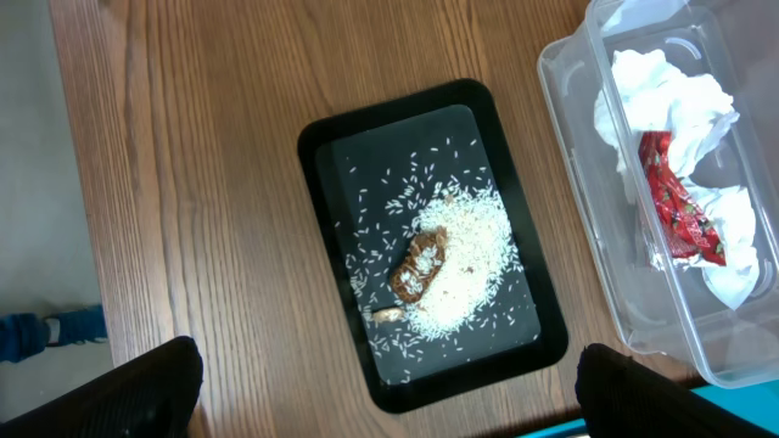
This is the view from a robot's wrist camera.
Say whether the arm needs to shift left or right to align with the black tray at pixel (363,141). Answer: left
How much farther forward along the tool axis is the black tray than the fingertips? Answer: 320mm
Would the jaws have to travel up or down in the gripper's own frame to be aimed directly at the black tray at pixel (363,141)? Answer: down
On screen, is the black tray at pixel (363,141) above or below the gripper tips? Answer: above
